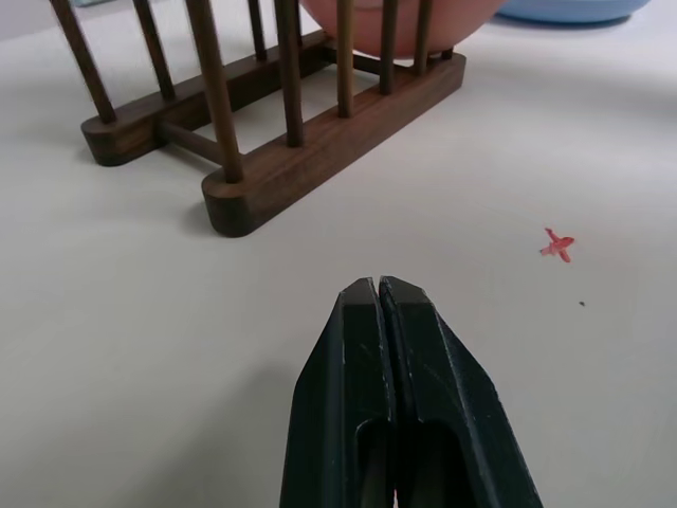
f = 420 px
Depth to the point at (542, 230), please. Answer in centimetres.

The depth is 17.4cm.

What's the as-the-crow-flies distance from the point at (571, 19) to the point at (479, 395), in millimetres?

Straight line: 434mm.

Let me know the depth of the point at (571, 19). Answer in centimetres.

37.4cm from the camera.

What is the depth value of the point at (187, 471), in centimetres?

About 10.3cm.

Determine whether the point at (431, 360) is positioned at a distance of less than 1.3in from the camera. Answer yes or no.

no

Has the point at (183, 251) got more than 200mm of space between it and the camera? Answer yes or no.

no

